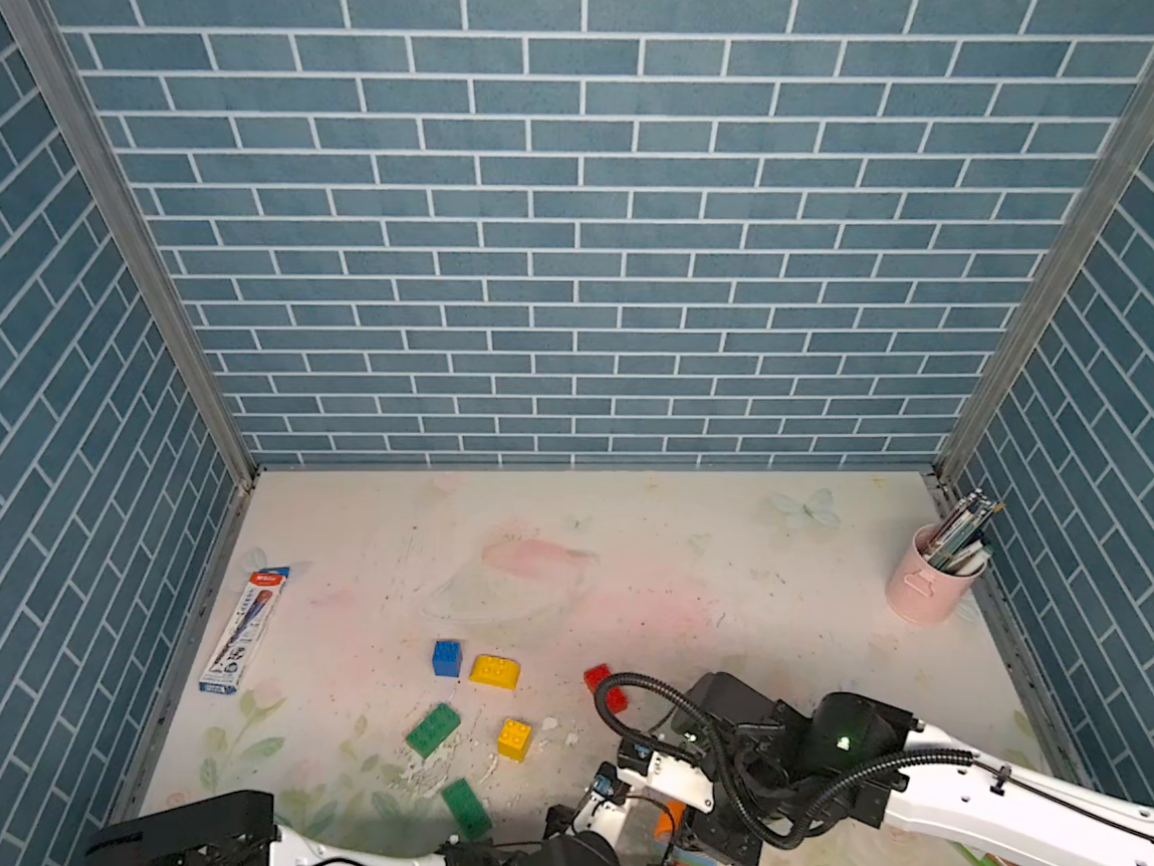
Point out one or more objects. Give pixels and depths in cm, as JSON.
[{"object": "green long lego", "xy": [432, 730], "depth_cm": 92.8}, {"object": "pens in cup", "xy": [958, 546], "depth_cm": 98.7}]
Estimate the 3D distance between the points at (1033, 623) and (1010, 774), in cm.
70.5
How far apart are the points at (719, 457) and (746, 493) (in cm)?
8.9
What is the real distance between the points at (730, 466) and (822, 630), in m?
0.352
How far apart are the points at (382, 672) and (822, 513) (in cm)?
72.2
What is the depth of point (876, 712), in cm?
52.8
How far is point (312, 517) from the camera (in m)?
1.176
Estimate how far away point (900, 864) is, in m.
0.843
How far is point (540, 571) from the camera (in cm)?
110.8
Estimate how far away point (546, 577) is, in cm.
109.9
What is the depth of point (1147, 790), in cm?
85.6
